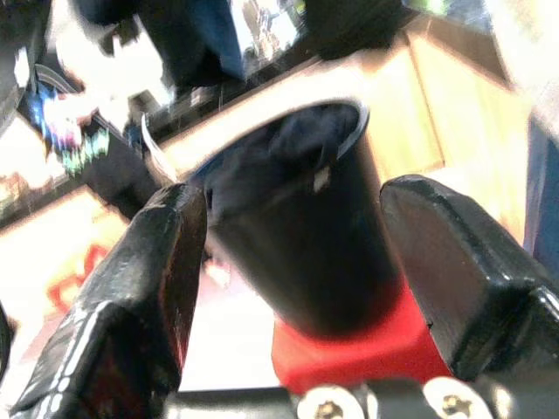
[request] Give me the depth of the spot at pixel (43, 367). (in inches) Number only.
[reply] 2.3
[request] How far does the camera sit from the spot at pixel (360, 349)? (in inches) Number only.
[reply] 20.4
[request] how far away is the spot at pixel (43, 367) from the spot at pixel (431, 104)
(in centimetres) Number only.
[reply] 138.5
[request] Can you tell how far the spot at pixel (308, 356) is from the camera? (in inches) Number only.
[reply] 21.6
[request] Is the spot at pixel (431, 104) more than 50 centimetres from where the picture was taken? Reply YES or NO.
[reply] YES
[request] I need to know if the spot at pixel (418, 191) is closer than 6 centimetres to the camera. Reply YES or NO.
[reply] NO
